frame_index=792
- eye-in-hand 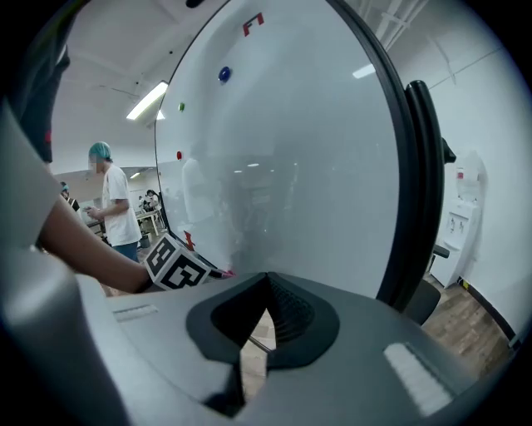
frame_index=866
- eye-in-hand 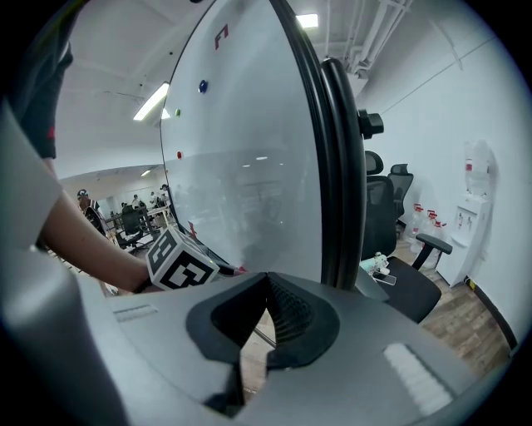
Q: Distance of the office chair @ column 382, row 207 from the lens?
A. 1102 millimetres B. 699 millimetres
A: B
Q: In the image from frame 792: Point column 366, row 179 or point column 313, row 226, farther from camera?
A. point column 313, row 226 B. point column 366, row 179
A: A
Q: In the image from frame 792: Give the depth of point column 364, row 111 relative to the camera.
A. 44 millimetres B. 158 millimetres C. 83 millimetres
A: C
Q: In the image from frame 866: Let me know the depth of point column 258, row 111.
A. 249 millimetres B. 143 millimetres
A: B
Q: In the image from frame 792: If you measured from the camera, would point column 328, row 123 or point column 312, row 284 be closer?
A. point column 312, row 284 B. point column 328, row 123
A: A
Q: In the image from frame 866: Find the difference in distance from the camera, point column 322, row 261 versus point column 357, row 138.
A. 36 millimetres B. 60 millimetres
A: B
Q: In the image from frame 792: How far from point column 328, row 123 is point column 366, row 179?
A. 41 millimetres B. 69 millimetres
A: B
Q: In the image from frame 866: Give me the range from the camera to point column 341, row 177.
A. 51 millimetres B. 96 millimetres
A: B
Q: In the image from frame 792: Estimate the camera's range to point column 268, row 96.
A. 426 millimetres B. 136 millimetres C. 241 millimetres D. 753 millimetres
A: B
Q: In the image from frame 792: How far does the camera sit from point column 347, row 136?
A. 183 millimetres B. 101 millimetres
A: B
